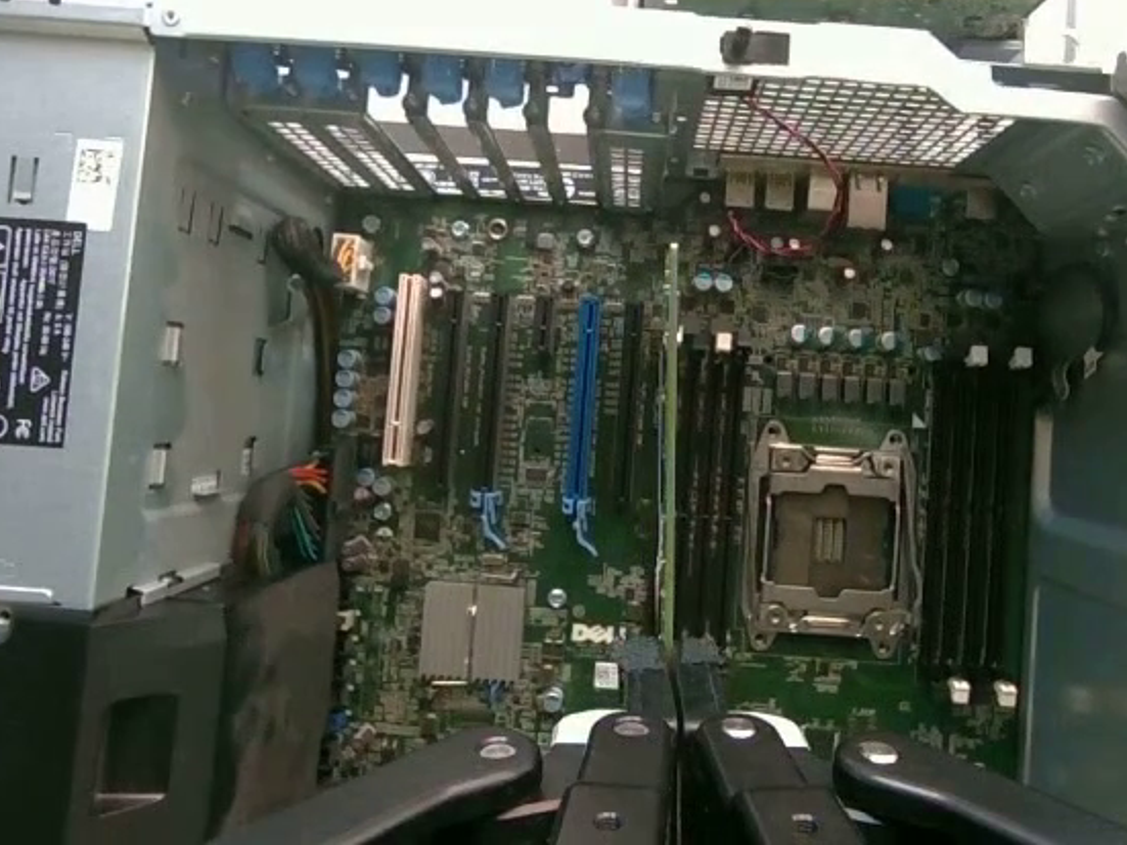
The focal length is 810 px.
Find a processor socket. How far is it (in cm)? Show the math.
Location: (829, 512)
Edge pixels: (825, 636), (837, 446)
Size in pixels = √((837 − 825)² + (636 − 446)²) = 190 px
Physical size ≈ 8.5 cm
Depth = focal length × physical size ÷ size in pixels = 810 × 8.5 ÷ 190 = 36.2 cm
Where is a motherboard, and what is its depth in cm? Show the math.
Location: (706, 420)
Edge pixels: (354, 476), (1027, 476)
Size in pixels = 1027 − 354 = 673 px
Physical size ≈ 30.6 cm
Depth = focal length × physical size ÷ size in pixels = 810 × 30.6 ÷ 673 = 36.8 cm
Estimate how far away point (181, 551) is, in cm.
26.5
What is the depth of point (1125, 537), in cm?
29.7
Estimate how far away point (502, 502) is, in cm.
36.6
